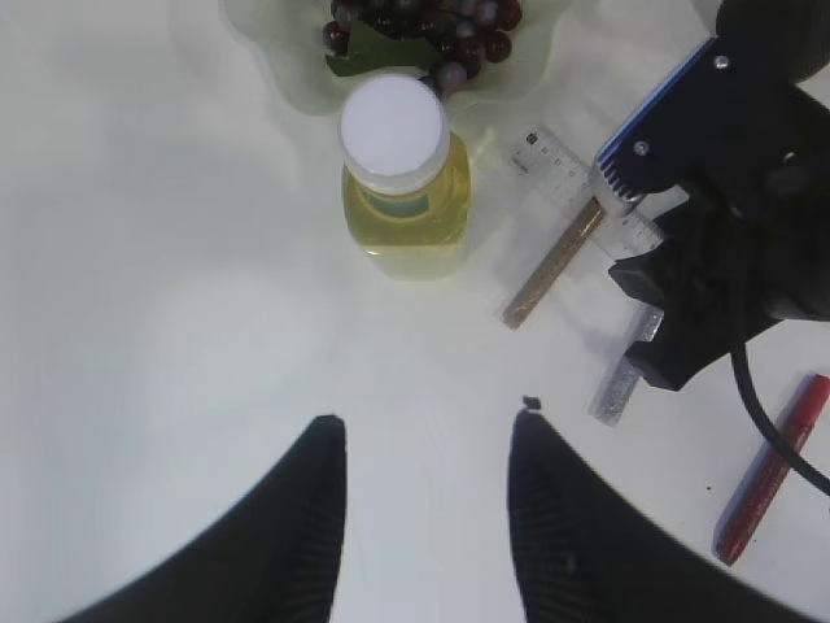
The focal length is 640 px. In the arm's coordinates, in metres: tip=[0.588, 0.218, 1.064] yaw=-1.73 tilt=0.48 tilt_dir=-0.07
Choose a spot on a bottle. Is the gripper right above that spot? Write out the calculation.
Bottle: at (407, 188)
Where the gripper would land: (443, 391)
Gap right in the image: about -0.011 m
Gap up in the image: about 0.082 m
Image right, in the arm's axes = (cos(yaw), sin(yaw)) = (cos(-1.73), sin(-1.73)) = (-0.159, -0.987)
Image up, in the arm's axes = (-sin(yaw), cos(yaw)) = (0.987, -0.159)
Move = gap right * image right + gap up * image up = -0.011 * (-0.159, -0.987) + 0.082 * (0.987, -0.159) = (0.083, -0.002) m
New position = tip + move = (0.588, 0.218) + (0.083, -0.002) = (0.671, 0.216) m
Length of the move = sqrt(0.083^2 + (-0.002)^2) = 0.083 m
Lined up (within 0.02 m)? 0.083 >= 0.02, so no
